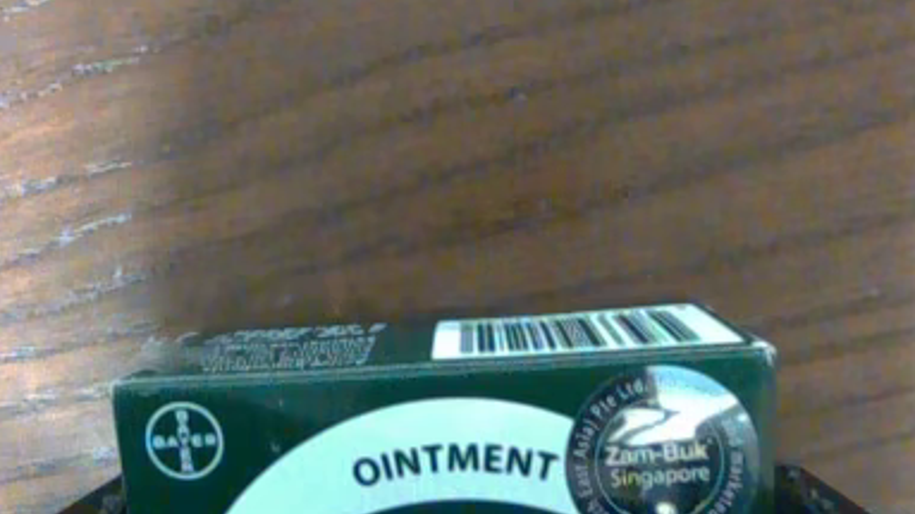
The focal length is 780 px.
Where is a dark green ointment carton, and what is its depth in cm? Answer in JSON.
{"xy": [452, 498], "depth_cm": 7.1}
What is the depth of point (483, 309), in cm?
9.6
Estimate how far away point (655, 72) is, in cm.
9.3
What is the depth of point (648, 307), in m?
0.090
